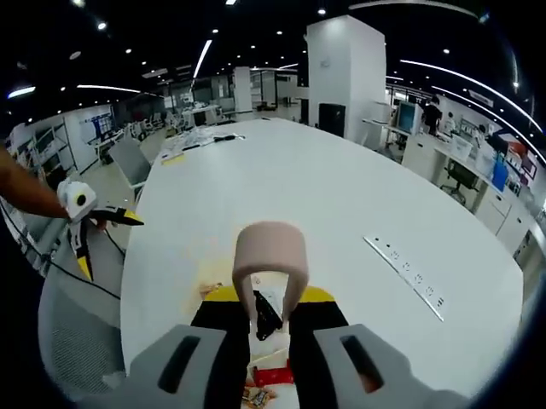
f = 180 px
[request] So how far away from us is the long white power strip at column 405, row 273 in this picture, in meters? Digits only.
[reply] 0.293
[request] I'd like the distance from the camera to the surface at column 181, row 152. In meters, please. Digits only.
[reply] 0.962
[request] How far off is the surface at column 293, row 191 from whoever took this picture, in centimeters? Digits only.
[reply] 56.9
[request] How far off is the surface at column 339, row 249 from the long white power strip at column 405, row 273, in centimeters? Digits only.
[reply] 17.1
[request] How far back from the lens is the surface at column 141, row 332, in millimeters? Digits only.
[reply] 206
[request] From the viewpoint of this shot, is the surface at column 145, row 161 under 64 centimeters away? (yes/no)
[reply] No
